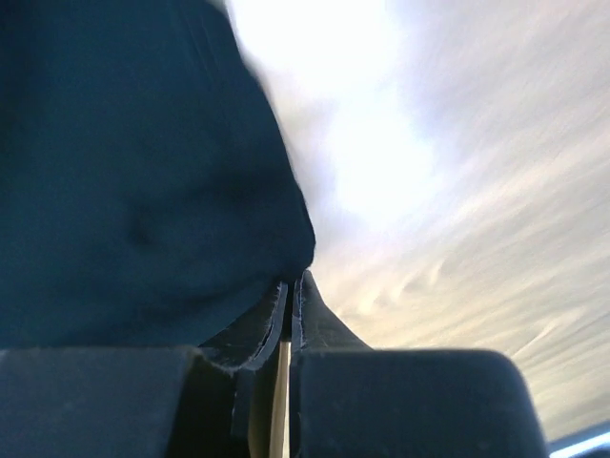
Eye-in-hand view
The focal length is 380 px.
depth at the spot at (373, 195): 20.8 centimetres.
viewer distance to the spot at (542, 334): 25.7 centimetres.
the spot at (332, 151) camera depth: 19.7 centimetres.
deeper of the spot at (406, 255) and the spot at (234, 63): The spot at (406, 255).
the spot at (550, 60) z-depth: 19.2 centimetres.
